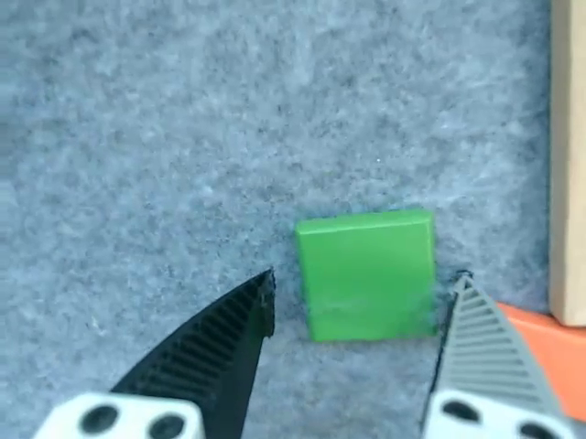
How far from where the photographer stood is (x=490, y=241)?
113 mm

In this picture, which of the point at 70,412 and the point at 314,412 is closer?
the point at 70,412

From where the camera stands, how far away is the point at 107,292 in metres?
0.127

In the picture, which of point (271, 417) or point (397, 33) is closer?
point (397, 33)

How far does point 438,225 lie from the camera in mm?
113

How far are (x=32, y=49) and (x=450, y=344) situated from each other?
5.00 inches

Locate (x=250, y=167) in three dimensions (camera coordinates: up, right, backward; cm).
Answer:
(1.4, -1.2, -11.3)

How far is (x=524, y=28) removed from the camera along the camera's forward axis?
0.099m

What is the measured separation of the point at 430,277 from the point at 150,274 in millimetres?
80

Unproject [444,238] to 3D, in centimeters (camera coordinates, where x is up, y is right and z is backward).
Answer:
(-0.6, 4.1, -11.4)

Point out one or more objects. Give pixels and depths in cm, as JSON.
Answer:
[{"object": "green square", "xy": [366, 275], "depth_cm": 10.9}, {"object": "grey tabletop", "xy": [184, 137], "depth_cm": 11.2}]

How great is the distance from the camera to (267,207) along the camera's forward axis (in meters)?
0.116

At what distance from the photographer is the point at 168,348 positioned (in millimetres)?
93

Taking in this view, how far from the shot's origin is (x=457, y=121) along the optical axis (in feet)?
0.346

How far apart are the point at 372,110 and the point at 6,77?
9.8cm

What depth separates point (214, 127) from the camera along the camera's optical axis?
11.1cm

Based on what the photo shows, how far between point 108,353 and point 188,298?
0.034 metres

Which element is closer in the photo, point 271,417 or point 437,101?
point 437,101
